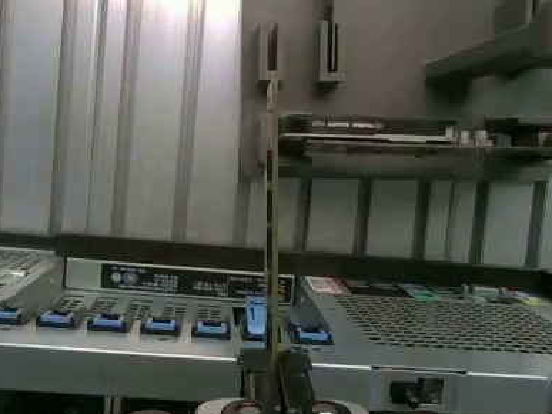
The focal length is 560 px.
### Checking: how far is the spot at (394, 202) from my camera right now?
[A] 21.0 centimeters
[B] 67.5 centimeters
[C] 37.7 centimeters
C

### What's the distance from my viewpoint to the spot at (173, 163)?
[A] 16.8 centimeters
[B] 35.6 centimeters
B

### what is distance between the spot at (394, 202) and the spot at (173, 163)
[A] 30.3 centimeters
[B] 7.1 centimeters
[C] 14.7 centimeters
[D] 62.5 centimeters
C

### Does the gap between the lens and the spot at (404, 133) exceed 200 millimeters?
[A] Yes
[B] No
A

